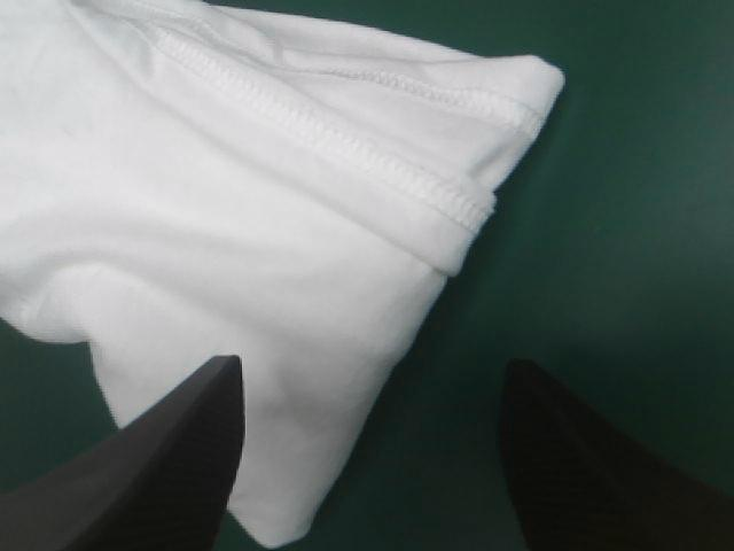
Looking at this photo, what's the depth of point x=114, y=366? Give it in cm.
Its depth is about 17.1 cm.
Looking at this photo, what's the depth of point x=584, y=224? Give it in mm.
Roughly 135 mm.
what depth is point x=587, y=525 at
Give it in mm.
79 mm.
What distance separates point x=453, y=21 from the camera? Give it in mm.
Around 159 mm.
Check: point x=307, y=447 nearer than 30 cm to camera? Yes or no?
Yes
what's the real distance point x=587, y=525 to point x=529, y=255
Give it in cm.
Approximately 7.2 cm.
